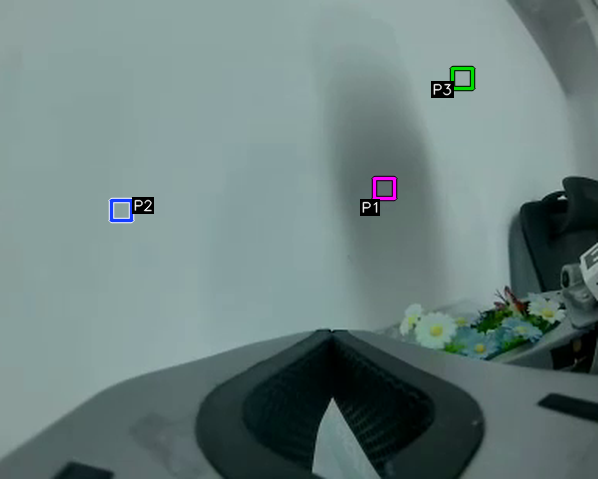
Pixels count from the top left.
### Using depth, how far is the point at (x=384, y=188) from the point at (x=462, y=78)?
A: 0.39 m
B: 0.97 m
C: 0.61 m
A

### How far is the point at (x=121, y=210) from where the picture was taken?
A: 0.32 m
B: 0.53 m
A

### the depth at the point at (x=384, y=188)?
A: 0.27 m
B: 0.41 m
B

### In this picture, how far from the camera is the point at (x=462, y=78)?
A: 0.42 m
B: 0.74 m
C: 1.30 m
A

